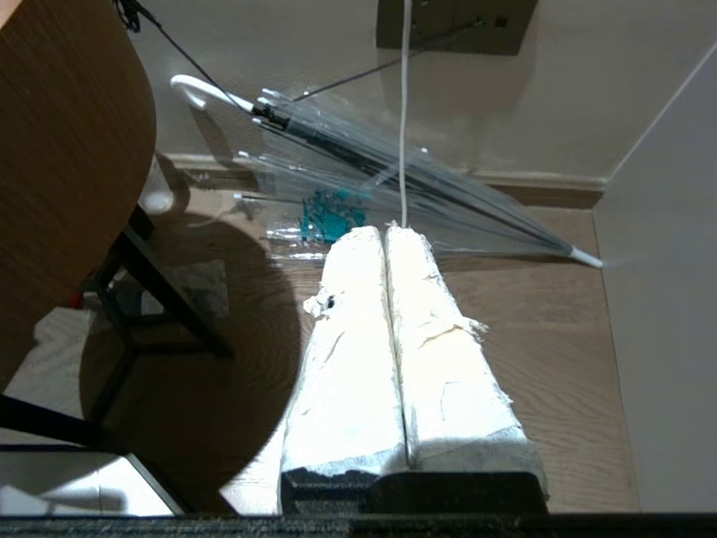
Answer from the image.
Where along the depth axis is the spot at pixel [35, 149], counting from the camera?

25.9 centimeters

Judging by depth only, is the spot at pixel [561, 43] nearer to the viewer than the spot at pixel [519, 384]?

yep

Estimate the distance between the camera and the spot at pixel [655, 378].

66.0 centimeters

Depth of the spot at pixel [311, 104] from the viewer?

67.5 centimeters

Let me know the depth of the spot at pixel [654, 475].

65.2 centimeters

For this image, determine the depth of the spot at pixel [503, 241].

79.4 centimeters

